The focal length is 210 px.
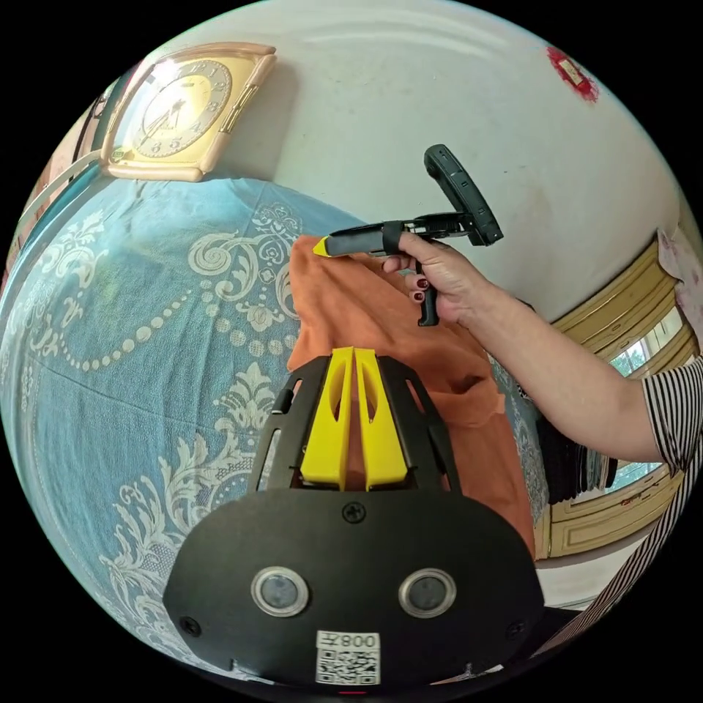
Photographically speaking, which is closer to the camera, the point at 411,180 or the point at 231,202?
the point at 231,202

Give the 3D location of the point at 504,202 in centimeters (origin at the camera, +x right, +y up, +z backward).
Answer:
(60.6, 61.6, -53.4)

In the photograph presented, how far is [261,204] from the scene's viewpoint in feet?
1.30

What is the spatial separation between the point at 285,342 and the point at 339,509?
0.27m

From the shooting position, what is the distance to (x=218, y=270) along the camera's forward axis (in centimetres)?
27.6

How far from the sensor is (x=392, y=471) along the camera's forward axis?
0.208 ft

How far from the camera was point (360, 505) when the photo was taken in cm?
4.9

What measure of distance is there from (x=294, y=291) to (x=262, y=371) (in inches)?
5.69

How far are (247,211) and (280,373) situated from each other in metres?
0.39

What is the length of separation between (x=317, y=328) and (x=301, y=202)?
464mm

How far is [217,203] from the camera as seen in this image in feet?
1.07

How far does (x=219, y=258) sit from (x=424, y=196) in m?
0.67

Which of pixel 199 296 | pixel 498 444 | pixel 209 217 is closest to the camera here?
pixel 199 296

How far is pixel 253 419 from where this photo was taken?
22.4 centimetres

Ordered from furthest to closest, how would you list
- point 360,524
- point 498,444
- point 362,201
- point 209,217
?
point 362,201, point 498,444, point 209,217, point 360,524

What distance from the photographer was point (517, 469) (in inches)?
16.82

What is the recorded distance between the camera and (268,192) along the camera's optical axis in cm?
43.1

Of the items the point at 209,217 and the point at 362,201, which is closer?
the point at 209,217

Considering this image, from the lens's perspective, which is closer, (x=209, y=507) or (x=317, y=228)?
(x=209, y=507)

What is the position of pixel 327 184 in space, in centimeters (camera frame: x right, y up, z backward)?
(-7.9, 54.4, -51.0)

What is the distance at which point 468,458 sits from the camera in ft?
1.22

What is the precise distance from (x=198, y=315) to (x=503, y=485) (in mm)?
749

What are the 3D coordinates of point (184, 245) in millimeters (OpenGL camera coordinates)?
(-295, 195, -253)
